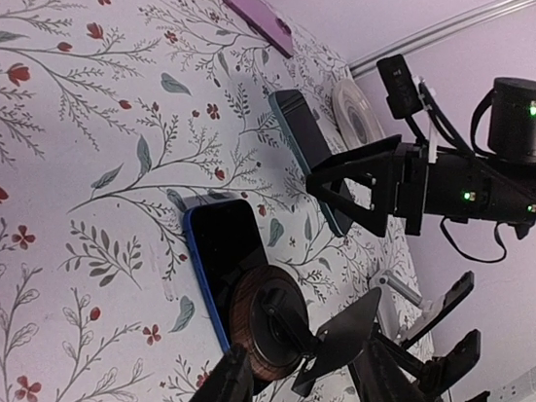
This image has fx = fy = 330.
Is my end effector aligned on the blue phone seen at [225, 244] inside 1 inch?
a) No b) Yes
a)

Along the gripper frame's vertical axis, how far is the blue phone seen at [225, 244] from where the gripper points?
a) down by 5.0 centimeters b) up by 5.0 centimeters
a)

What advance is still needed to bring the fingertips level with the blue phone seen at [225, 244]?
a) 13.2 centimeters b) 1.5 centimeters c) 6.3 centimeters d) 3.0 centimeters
a)

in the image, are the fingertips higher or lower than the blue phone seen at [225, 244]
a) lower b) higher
a)

